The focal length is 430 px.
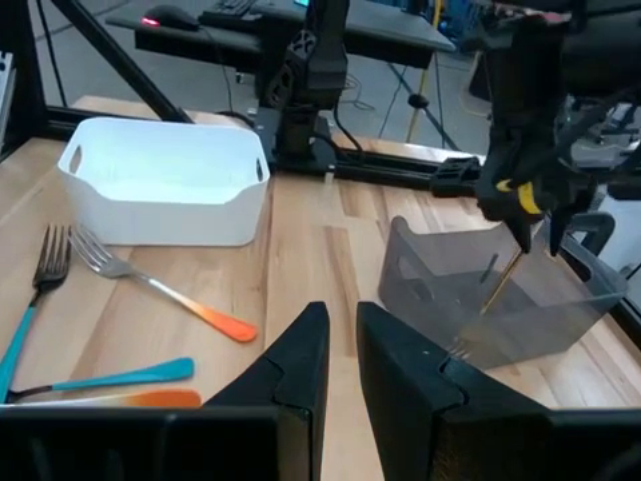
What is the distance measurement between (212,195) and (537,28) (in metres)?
0.369

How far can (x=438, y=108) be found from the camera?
12.825 feet

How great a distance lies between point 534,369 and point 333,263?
0.714ft

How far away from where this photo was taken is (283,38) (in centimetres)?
96.2

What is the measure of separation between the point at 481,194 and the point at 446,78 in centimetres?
510.8

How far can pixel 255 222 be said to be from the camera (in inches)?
18.13

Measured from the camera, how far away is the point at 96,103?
27.19 inches

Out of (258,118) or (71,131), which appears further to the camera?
(258,118)

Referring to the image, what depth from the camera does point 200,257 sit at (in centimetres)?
43.7

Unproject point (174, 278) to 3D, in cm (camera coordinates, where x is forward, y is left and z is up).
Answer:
(40.5, 13.9, -3.6)

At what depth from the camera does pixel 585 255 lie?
43.9 centimetres

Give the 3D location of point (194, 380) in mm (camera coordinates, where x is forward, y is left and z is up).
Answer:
(320, 95, -105)

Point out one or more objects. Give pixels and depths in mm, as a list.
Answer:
- gold fork (493,290): 413 mm

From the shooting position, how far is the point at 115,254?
0.417 meters

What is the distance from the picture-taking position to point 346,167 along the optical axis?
0.637 meters

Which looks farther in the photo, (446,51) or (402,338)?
(446,51)

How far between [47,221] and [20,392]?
212mm

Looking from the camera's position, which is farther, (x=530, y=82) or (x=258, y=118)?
(x=258, y=118)
